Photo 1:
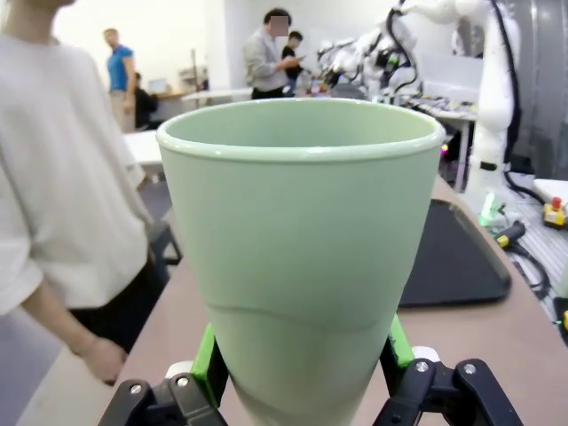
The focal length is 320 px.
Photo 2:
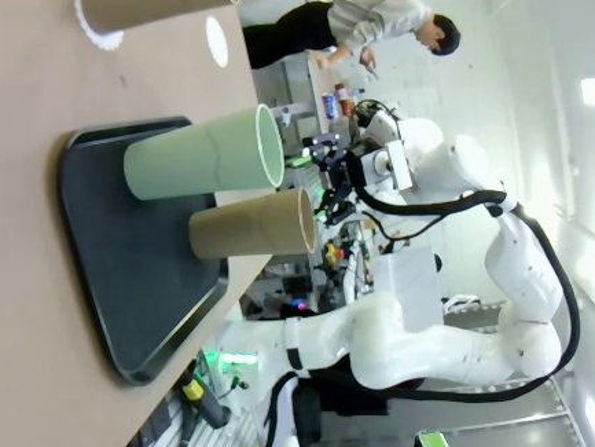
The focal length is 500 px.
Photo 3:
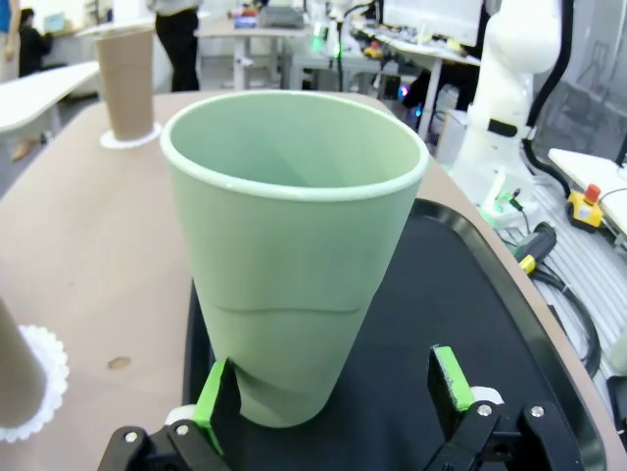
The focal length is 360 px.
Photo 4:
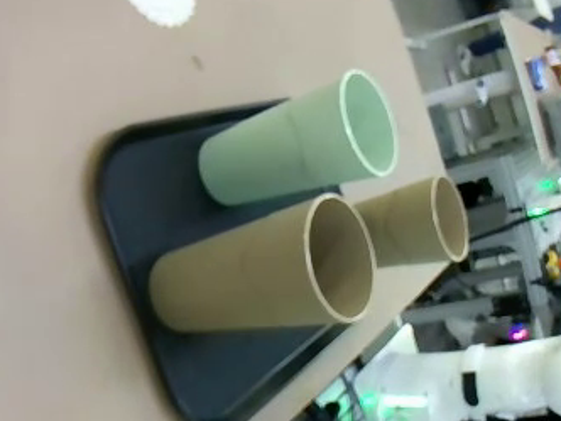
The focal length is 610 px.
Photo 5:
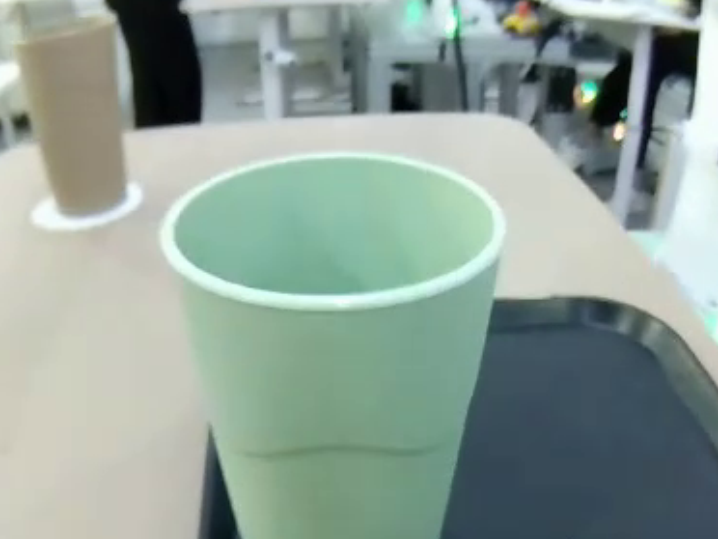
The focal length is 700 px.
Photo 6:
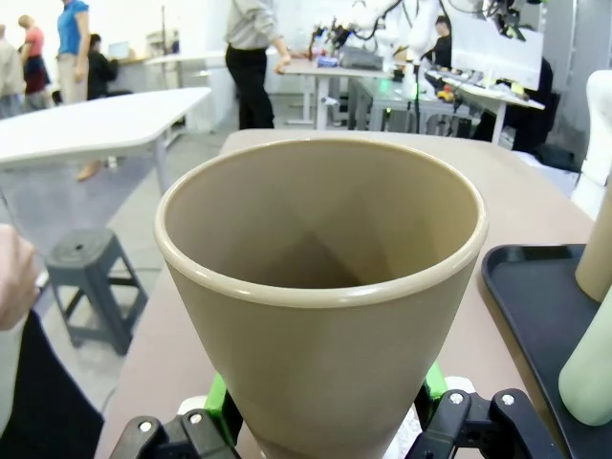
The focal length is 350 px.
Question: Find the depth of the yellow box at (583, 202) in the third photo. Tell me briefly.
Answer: It's 64.1 centimetres away.

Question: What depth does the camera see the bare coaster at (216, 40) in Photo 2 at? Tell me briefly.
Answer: Around 89.2 centimetres.

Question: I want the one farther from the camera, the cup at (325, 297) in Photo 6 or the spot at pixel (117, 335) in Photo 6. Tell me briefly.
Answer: I think the spot at pixel (117, 335) in Photo 6.

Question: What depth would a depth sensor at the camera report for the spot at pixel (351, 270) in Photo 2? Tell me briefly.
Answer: About 262.8 centimetres.

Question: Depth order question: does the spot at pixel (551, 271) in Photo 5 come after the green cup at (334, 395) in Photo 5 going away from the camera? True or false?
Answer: True

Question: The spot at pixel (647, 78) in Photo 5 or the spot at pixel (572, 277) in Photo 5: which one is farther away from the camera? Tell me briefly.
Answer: The spot at pixel (647, 78) in Photo 5, I'd say.

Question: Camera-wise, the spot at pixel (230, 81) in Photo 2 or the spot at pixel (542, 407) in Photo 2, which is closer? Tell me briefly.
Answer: The spot at pixel (230, 81) in Photo 2 sits closer.

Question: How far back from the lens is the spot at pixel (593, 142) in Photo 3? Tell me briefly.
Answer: Its depth is about 252.3 centimetres.

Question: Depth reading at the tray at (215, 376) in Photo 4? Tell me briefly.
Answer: About 50.6 centimetres.

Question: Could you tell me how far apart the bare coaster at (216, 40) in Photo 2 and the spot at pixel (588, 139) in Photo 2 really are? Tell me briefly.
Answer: Close to 327.1 centimetres.

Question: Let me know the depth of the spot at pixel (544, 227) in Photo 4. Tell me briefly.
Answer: 220.3 centimetres from the camera.

